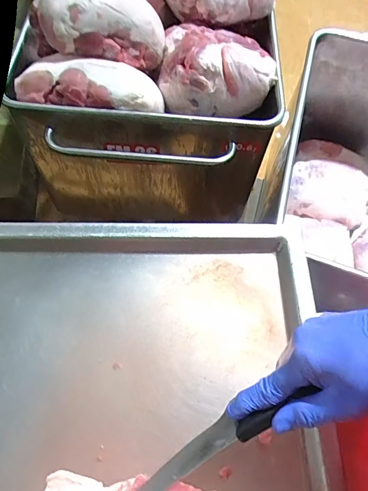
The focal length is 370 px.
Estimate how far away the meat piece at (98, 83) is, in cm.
84.1
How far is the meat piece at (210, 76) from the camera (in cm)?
91.7
